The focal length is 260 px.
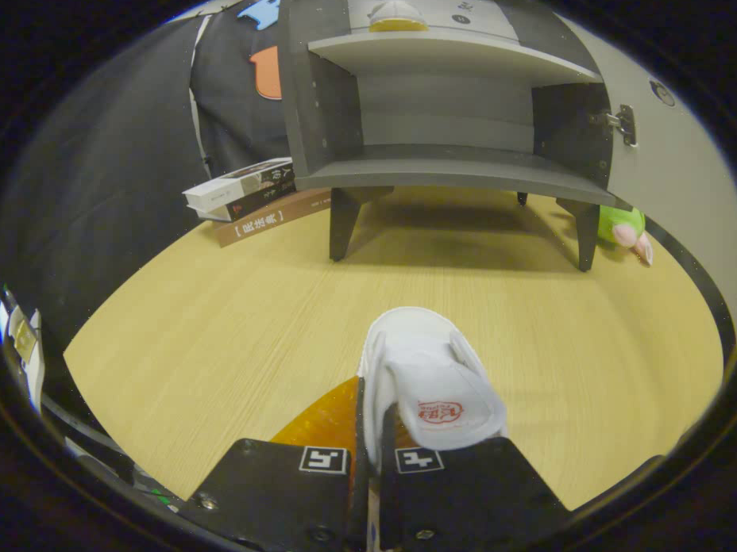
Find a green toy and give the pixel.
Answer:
(624,228)

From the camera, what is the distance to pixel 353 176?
234mm

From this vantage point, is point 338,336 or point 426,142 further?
point 426,142

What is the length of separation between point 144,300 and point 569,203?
0.621m

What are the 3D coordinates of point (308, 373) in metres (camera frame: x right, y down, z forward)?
(-0.048, 0.089, 0.192)

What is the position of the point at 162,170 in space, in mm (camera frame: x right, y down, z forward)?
(-671, -407, 578)

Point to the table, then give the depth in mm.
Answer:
[225,322], 252 mm

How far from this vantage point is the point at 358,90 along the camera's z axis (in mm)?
368

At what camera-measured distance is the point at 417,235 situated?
1.258 ft

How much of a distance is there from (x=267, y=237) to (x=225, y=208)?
0.095m

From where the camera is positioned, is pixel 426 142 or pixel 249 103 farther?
pixel 249 103

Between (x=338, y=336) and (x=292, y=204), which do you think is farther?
(x=292, y=204)

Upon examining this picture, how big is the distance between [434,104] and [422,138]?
8.8 centimetres

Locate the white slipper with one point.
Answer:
[428,381]

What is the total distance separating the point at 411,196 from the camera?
0.536m

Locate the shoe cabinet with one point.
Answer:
(452,116)

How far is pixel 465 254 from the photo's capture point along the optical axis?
33.0cm

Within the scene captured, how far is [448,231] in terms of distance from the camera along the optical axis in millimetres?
390

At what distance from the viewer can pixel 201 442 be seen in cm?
12.6

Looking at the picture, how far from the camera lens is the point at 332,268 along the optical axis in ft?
1.068

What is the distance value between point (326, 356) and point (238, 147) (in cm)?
81.1
